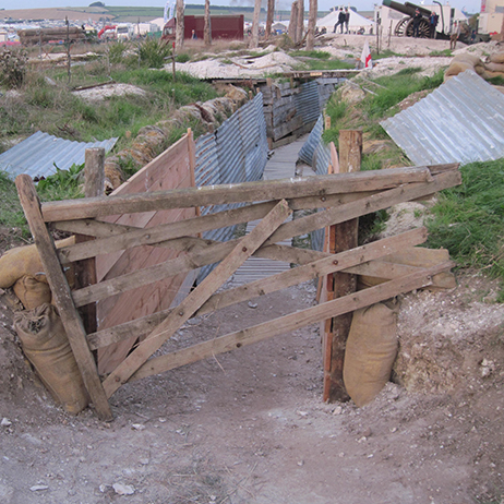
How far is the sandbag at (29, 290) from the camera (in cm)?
358.2
